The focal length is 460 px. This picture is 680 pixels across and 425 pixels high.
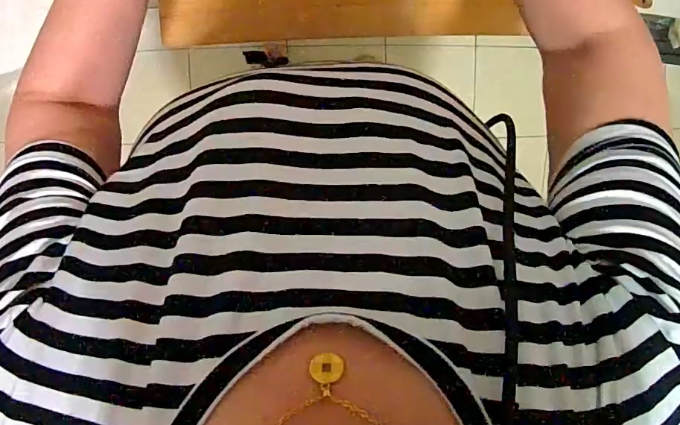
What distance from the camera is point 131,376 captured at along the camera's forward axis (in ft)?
0.562

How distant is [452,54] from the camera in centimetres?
135.3

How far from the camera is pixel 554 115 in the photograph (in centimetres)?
31.2

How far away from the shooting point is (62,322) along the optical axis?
181mm

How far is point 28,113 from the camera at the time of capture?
278 mm

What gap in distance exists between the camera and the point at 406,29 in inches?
23.12

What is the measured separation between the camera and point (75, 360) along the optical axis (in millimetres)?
171

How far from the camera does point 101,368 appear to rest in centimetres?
17.1

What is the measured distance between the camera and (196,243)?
21.0cm
